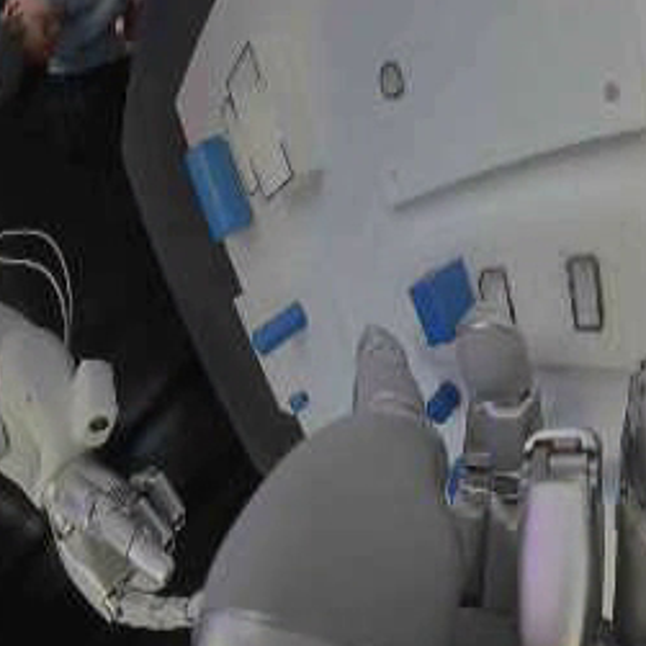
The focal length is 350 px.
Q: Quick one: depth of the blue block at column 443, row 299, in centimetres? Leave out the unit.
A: 12.7
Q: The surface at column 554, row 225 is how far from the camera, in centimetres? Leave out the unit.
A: 10.2
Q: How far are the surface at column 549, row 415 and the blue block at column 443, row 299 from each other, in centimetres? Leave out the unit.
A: 6.6
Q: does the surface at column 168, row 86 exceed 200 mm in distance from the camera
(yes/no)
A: Yes
